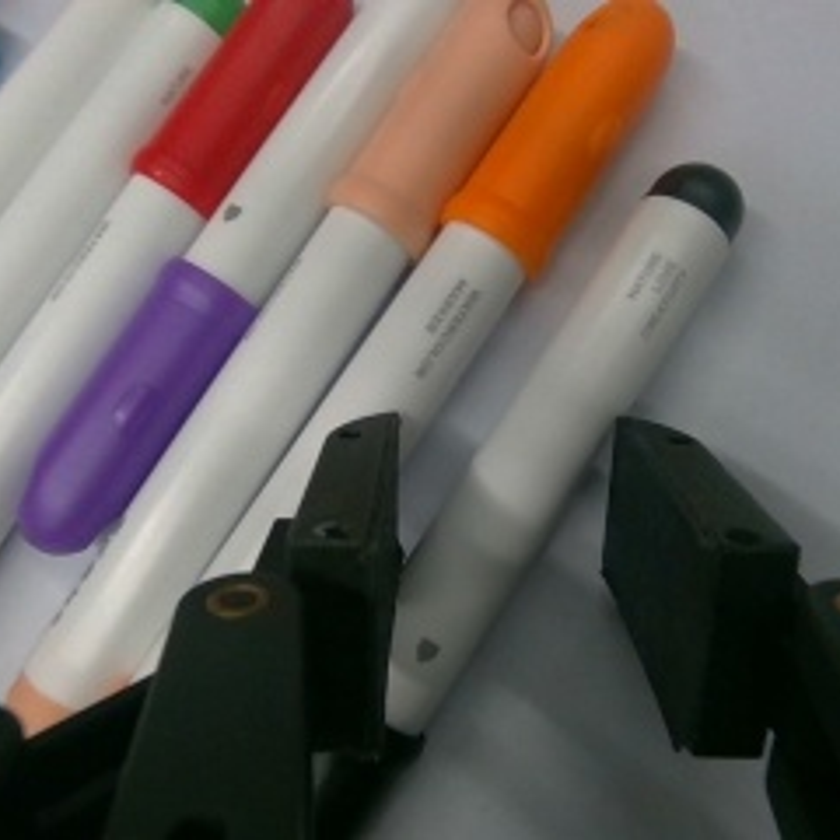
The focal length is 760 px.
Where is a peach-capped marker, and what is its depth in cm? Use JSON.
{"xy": [460, 96], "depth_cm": 11.6}
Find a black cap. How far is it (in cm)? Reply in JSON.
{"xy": [701, 183], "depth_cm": 11.1}
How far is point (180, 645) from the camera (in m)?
0.06
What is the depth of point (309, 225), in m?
0.12
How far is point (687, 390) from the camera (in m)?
0.12
